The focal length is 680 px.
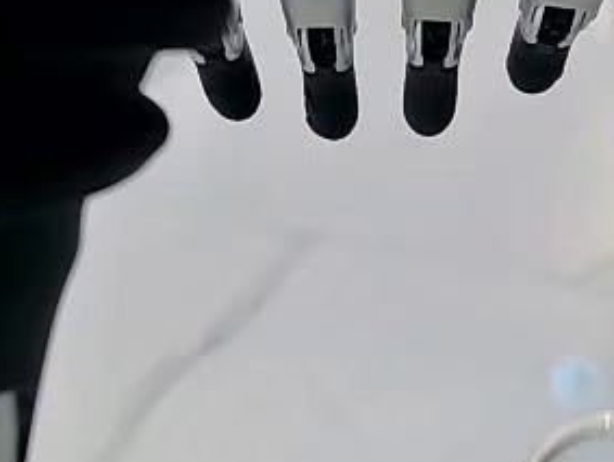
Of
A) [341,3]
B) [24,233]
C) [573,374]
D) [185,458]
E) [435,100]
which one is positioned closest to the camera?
[24,233]

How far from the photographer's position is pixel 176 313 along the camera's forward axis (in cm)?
101.7

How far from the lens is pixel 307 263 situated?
0.92m

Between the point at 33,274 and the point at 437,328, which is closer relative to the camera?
the point at 33,274

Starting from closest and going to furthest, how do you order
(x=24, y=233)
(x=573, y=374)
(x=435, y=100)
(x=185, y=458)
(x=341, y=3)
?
(x=24, y=233) → (x=341, y=3) → (x=435, y=100) → (x=573, y=374) → (x=185, y=458)

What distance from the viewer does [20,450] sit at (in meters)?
0.07

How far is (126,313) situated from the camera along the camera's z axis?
1.06 metres

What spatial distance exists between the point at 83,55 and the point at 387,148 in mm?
844

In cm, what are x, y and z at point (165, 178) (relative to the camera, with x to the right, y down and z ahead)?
(-21.1, -7.8, 105.7)

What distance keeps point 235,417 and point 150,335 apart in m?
0.19

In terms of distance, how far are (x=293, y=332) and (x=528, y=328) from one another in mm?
310

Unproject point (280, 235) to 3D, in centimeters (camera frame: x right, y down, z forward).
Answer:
(-3.4, 0.7, 94.5)

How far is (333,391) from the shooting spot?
0.88m

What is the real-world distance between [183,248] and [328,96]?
0.86 metres

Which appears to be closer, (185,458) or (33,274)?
(33,274)

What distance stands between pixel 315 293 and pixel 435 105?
72.4 cm

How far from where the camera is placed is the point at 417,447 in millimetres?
816

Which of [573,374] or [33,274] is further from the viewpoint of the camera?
[573,374]

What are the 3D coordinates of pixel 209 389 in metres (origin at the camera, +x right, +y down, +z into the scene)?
(-0.133, 0.222, 0.972)

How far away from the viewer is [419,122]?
0.20 meters

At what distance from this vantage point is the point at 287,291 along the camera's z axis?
92.9cm

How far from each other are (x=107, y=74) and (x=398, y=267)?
81.3 cm

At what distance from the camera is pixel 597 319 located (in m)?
0.74
